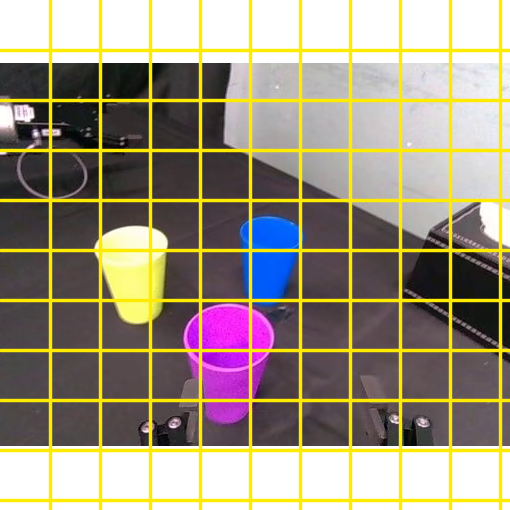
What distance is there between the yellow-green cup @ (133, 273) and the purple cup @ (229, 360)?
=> ~4.4 inches.
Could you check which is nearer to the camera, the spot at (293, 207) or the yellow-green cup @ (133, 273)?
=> The yellow-green cup @ (133, 273).
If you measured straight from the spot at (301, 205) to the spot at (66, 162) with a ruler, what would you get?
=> ~16.5 inches.
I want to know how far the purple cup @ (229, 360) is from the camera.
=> ~12.7 inches.
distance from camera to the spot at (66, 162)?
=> ~26.5 inches.
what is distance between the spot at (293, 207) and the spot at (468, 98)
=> ~15.5 inches.
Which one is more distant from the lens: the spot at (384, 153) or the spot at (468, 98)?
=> The spot at (384, 153).
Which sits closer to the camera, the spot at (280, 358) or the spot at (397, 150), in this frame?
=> The spot at (280, 358).
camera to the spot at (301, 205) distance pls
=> ~24.5 inches.
